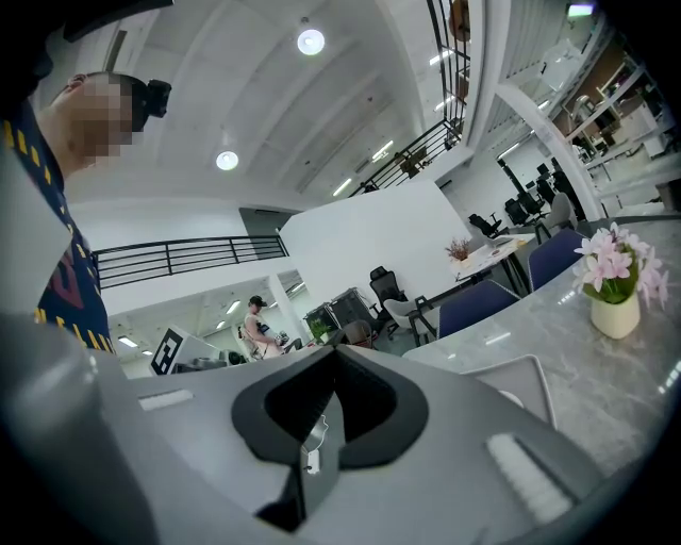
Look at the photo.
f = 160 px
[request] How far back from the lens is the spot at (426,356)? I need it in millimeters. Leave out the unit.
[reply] 543
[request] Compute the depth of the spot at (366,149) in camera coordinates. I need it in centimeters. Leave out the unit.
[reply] 621.4
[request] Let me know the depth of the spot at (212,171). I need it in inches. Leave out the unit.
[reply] 158.2
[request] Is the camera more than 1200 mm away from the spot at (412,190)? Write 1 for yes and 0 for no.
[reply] 1
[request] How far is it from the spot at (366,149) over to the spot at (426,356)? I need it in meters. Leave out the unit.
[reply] 8.103
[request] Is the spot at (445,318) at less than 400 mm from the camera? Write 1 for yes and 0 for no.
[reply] 0
